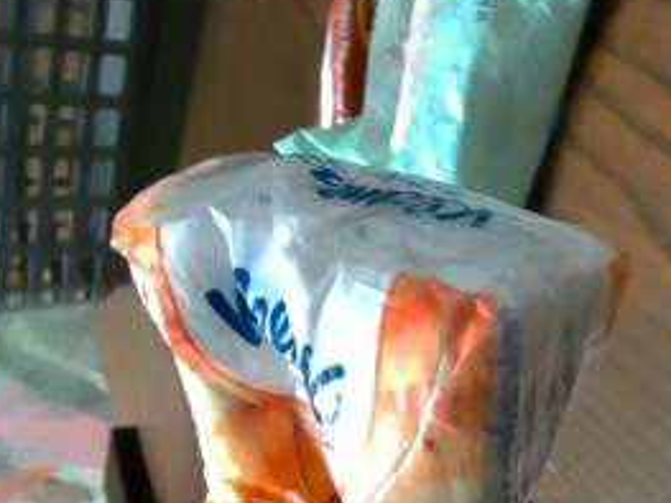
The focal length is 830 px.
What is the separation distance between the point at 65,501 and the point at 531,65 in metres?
1.16

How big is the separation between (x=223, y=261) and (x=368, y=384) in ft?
0.09

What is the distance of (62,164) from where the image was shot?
55.5 cm

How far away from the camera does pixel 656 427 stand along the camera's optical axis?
0.17m

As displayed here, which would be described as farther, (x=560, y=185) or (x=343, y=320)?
(x=560, y=185)

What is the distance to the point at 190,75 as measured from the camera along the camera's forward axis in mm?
558

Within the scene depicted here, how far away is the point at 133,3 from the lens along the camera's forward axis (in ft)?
1.70

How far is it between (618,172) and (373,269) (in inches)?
5.15

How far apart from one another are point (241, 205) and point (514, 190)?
5.16 inches

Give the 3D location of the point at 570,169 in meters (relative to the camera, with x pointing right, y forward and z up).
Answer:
(0.059, 0.204, 0.020)

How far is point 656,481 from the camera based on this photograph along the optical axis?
0.17 meters

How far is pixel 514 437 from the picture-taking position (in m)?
0.07

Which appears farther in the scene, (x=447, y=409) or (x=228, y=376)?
(x=228, y=376)

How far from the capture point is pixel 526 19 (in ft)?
0.61

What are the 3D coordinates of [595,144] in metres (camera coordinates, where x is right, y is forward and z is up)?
(0.063, 0.196, 0.026)

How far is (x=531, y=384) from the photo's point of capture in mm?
72

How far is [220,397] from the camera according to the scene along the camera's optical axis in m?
0.10

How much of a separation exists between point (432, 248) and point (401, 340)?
0.01m

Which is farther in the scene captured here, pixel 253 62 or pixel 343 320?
pixel 253 62

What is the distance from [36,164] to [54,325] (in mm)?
557

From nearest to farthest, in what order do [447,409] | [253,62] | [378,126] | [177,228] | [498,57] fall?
[447,409] → [177,228] → [498,57] → [378,126] → [253,62]

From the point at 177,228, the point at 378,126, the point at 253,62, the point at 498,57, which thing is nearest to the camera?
the point at 177,228

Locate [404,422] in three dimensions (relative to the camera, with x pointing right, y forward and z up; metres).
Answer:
(0.006, 0.071, -0.015)
